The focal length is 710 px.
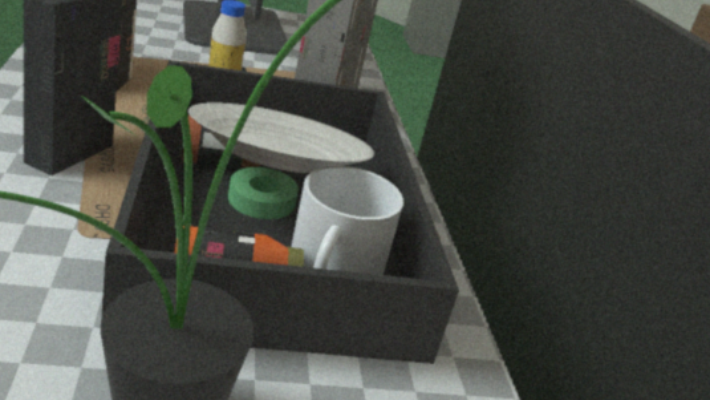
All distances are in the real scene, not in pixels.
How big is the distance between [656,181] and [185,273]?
20.72 inches

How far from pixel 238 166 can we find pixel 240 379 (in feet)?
0.954

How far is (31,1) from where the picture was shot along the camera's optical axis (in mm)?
611

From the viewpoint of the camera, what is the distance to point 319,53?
0.852 meters

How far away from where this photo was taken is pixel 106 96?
28.31 inches

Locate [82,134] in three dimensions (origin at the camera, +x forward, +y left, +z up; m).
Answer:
(0.708, 0.277, 0.066)

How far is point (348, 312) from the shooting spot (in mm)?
544

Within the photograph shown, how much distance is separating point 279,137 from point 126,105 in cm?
23.5

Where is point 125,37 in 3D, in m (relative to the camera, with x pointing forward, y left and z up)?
(0.861, 0.286, 0.201)

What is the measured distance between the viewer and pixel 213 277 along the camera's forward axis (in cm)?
51.2

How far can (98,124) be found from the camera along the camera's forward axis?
2.379 ft

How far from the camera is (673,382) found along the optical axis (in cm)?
69.0

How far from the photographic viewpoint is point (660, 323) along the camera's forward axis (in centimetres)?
71.6

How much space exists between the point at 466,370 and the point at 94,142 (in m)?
0.437

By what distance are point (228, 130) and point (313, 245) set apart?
0.580ft

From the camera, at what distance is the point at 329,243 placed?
56.2cm

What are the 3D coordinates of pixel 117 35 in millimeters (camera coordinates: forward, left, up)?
(696, 240, 166)

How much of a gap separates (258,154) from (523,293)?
20.68 inches
